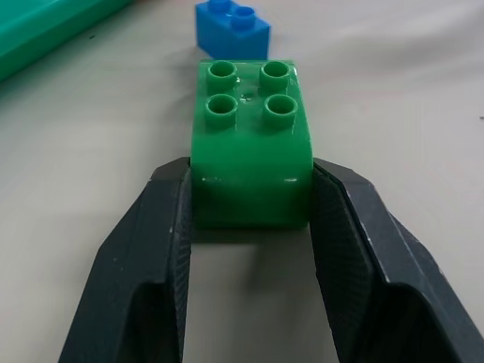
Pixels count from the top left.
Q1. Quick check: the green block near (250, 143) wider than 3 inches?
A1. No.

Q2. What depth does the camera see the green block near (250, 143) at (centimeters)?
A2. Close to 9.7 centimeters.

